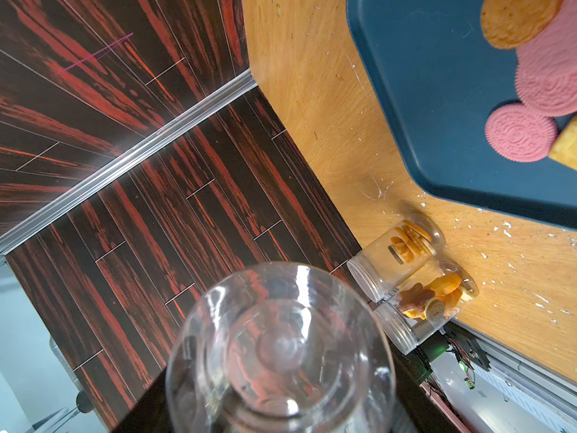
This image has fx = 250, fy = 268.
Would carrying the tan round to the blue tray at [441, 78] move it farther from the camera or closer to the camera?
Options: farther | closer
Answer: farther
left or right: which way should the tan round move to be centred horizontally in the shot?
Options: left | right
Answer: left
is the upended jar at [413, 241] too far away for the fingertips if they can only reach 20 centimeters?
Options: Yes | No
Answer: Yes
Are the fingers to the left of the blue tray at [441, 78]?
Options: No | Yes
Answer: Yes
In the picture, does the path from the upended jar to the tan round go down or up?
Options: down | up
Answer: up
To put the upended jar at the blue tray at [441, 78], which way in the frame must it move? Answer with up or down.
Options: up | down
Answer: up
